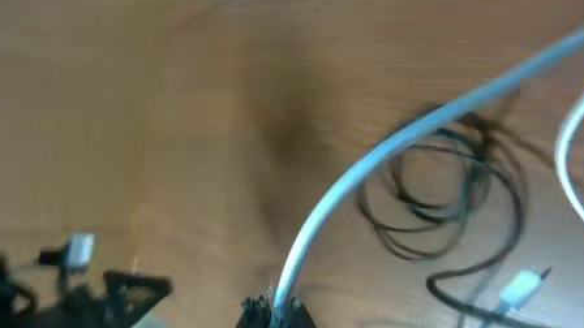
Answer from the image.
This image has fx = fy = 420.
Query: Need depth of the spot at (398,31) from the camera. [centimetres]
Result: 51.9 cm
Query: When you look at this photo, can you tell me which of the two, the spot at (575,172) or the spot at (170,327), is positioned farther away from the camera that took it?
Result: The spot at (170,327)
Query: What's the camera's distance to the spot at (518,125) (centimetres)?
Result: 41.8 cm
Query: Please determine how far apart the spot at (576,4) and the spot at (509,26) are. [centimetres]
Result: 5.5 cm
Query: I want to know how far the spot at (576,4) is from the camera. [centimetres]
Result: 38.9 cm
